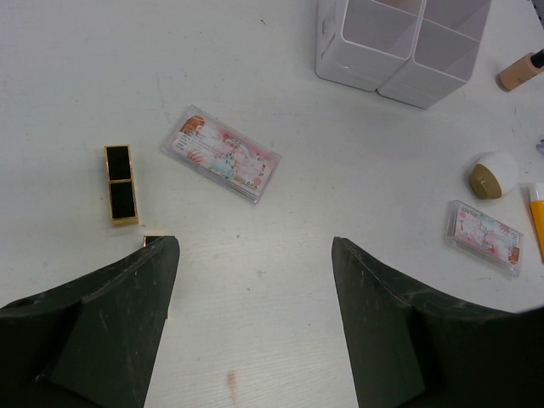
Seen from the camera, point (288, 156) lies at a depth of 0.40 m.
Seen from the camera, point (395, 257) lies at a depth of 0.40 m.
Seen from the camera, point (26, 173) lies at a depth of 0.31 m.
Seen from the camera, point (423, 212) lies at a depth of 0.43 m.
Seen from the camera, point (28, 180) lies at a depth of 0.31 m.
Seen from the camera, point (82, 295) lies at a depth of 0.08 m.
